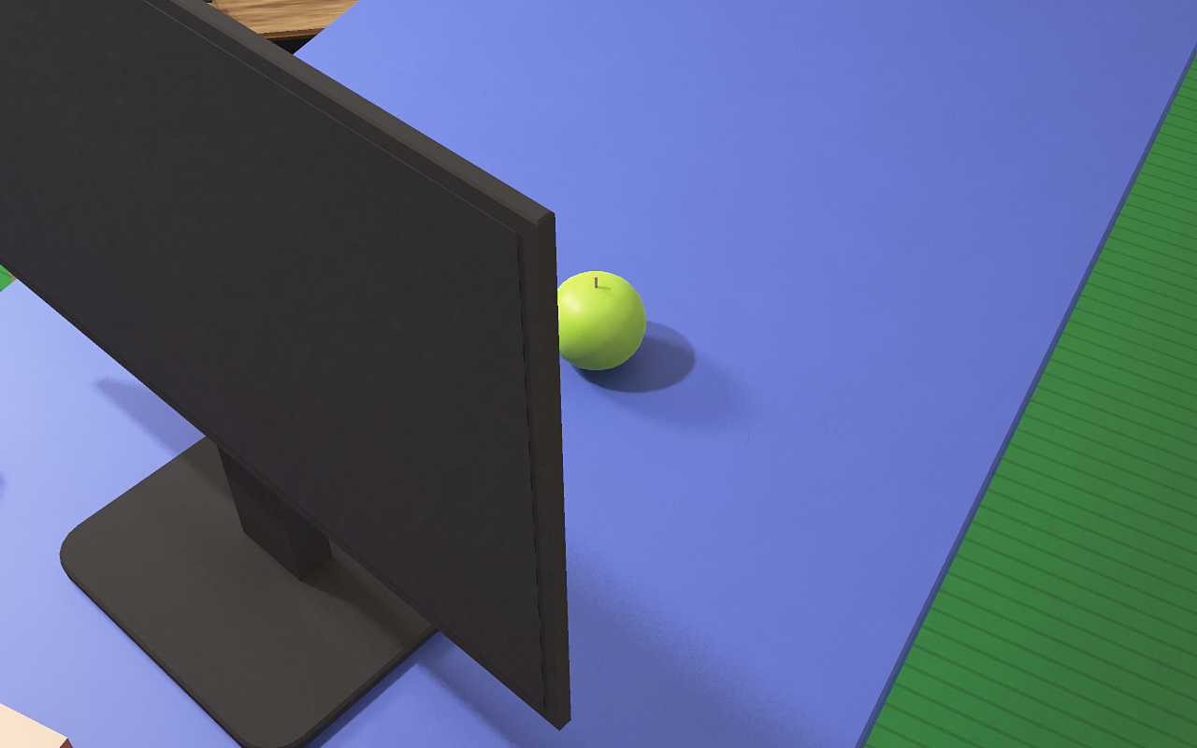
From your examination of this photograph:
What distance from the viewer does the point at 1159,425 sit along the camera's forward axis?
6.903ft

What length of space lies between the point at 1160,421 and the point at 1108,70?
3.374 ft

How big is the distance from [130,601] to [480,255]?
1.565 ft

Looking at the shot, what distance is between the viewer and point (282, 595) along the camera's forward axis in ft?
2.768

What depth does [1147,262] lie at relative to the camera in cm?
234.8

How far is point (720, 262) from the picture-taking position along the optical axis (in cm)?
105.7

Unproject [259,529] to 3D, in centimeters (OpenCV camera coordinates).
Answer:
(-20.4, 9.4, 84.9)

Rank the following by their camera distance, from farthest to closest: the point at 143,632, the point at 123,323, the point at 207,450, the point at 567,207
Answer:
1. the point at 567,207
2. the point at 207,450
3. the point at 143,632
4. the point at 123,323

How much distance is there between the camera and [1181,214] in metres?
2.430

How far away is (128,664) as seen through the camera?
823 mm

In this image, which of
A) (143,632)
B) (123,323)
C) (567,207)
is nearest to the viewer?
(123,323)

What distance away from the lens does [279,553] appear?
849mm

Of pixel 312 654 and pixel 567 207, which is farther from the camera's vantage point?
pixel 567 207

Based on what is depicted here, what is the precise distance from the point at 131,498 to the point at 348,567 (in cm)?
15.3

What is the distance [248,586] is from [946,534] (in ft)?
1.413

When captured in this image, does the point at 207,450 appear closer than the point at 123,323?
No

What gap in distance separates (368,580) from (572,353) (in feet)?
0.684

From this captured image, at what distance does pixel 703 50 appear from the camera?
1.245m

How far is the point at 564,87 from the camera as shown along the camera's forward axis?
1.207 meters

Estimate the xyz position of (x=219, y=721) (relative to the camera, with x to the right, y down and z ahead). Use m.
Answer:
(-0.212, 0.194, 0.788)

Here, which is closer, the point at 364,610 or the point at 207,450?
the point at 364,610

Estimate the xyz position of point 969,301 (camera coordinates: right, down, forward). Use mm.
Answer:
(270, -53, 1028)

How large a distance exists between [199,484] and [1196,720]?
1.378 meters
